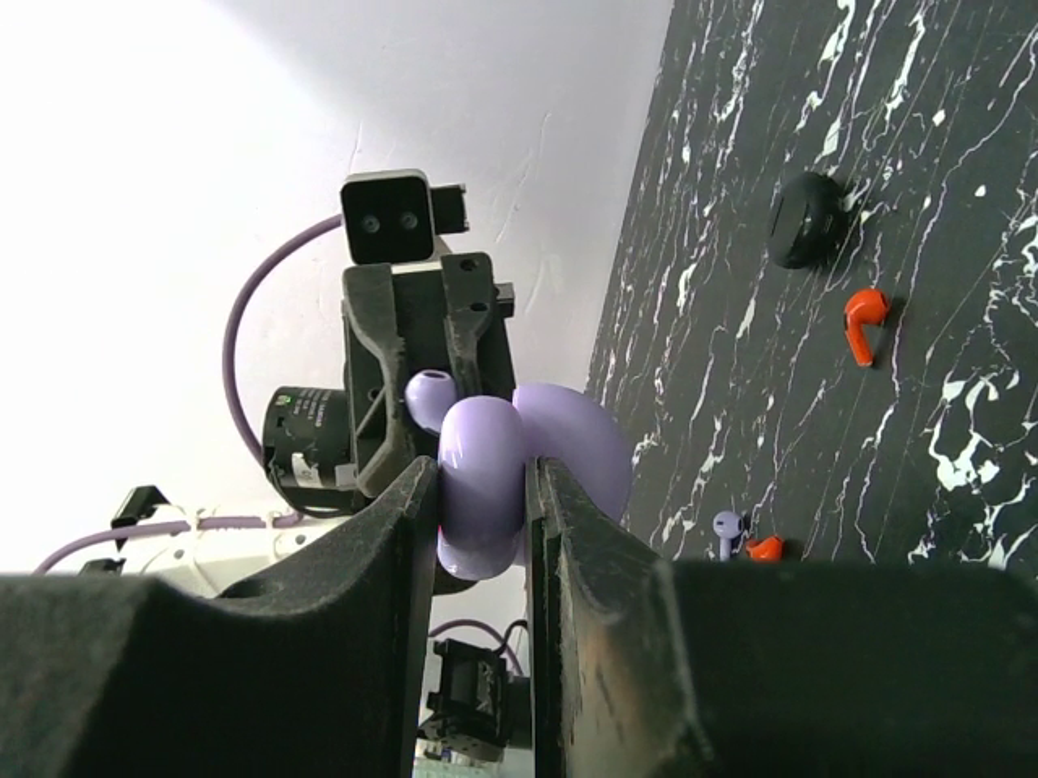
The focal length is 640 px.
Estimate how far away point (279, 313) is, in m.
0.768
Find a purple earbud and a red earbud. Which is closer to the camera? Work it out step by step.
Purple earbud: at (725, 522), depth ≈ 36.0 cm
Red earbud: at (870, 307), depth ≈ 26.6 cm
Comparison: 26.6 < 36.0
Closer: red earbud
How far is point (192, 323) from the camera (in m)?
0.756
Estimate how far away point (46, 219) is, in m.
0.712
